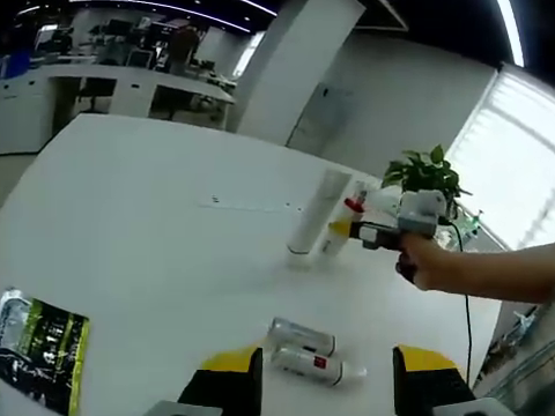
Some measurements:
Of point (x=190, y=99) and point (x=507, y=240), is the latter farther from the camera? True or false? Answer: false
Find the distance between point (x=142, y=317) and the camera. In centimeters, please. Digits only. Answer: 23.3
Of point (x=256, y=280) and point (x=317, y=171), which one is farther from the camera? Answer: point (x=317, y=171)
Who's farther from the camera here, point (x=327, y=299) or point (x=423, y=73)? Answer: point (x=423, y=73)
